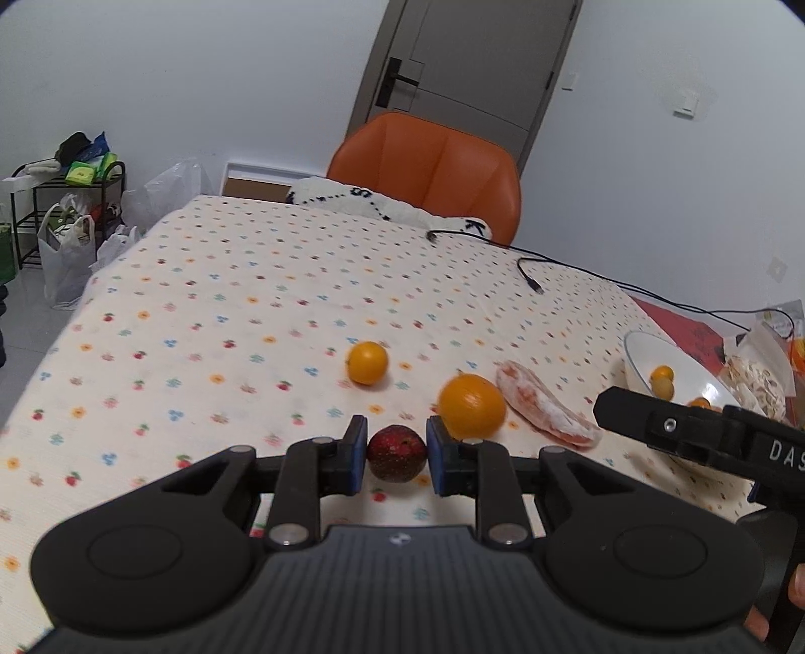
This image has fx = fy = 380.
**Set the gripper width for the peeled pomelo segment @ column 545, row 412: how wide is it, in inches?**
1 in

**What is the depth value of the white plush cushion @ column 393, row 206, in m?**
0.81 m

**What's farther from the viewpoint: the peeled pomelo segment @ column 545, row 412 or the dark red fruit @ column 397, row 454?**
the peeled pomelo segment

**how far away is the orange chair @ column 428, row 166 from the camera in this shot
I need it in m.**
0.87 m

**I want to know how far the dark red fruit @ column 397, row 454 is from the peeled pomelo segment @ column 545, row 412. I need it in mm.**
123 mm

